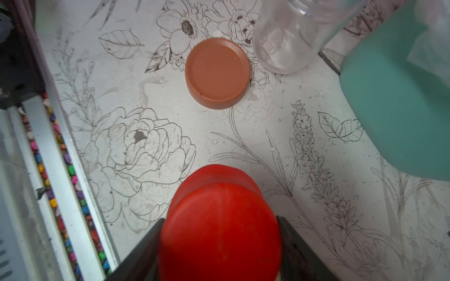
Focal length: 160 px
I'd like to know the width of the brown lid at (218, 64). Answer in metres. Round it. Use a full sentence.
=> A gripper closing on the brown lid at (218, 64) needs an opening of about 0.08 metres.
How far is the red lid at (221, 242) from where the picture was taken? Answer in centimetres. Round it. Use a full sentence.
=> The red lid at (221, 242) appears at a camera distance of 8 centimetres.
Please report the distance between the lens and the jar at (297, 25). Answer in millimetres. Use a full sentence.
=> The camera is separated from the jar at (297, 25) by 139 millimetres.
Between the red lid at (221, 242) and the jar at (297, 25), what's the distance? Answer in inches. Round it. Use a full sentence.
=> The jar at (297, 25) lies at a distance from the red lid at (221, 242) of about 7 inches.
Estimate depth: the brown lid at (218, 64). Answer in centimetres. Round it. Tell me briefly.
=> The brown lid at (218, 64) sits 20 centimetres from the camera.
